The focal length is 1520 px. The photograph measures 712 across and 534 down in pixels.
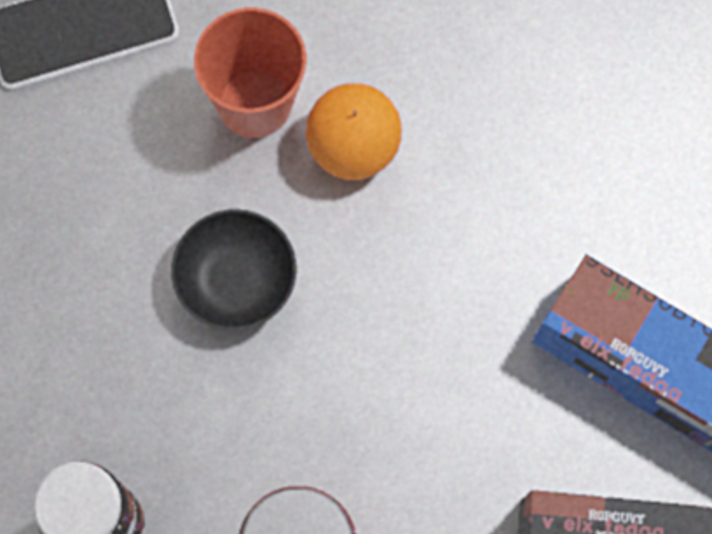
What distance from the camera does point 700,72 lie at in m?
1.295

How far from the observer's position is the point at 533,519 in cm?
112.1

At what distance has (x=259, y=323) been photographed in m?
1.198

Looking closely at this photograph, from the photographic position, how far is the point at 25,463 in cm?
119.6

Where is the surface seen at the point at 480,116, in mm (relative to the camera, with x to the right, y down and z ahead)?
(105, -128, 1280)

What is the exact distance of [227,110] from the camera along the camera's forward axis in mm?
1184

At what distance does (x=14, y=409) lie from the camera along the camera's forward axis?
3.960 feet

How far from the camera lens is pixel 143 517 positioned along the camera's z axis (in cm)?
117.8

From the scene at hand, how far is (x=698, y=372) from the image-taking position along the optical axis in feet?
3.793

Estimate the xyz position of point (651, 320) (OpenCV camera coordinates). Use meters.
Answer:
(0.225, 0.040, 1.166)

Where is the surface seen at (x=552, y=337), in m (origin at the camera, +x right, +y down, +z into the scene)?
(0.152, 0.055, 1.184)

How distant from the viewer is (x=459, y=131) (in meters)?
1.276
